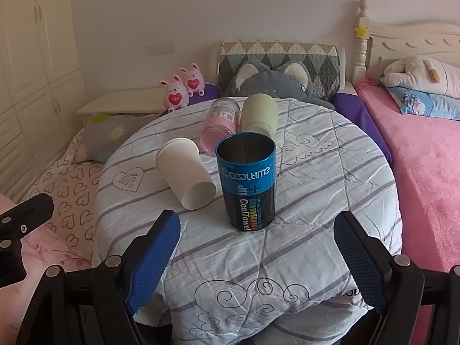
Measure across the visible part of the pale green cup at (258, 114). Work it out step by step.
True size ~ 7.4 cm
Edges: (241, 111), (278, 118)
Size in pixels = sqrt((278 - 241)**2 + (118 - 111)**2) = 38 px
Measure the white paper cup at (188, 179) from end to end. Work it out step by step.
True size ~ 11.0 cm
Edges: (168, 141), (203, 207)
Size in pixels = sqrt((203 - 168)**2 + (207 - 141)**2) = 75 px
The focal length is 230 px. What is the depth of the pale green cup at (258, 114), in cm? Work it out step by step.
Distance = focal length * true size / size in pixels = 230 * 7.4 / 38 = 44.8 cm
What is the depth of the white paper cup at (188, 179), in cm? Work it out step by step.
Distance = focal length * true size / size in pixels = 230 * 11.0 / 75 = 33.7 cm
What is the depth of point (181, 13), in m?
1.283
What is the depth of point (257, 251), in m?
0.259
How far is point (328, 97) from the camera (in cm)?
115.7
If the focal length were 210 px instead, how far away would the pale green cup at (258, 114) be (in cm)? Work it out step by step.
Distance = focal length * true size / size in pixels = 210 * 7.4 / 38 = 40.9 cm
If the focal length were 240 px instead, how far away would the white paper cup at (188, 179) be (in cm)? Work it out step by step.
Distance = focal length * true size / size in pixels = 240 * 11.0 / 75 = 35.2 cm
